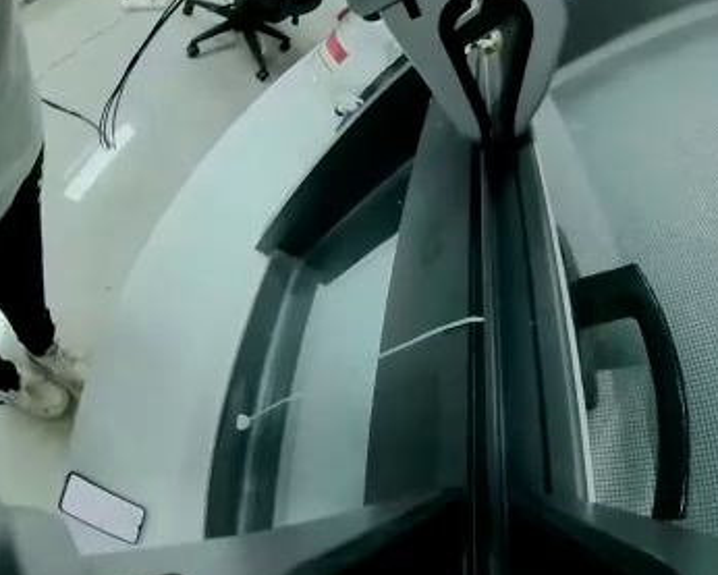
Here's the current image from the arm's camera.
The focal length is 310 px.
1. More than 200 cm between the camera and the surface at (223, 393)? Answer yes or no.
no
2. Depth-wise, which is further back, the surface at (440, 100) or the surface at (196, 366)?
surface at (196, 366)
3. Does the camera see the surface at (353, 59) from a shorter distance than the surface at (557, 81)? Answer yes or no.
no
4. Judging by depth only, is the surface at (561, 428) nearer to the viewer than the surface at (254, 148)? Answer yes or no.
yes
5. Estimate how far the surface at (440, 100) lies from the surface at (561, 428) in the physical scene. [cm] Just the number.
18.4
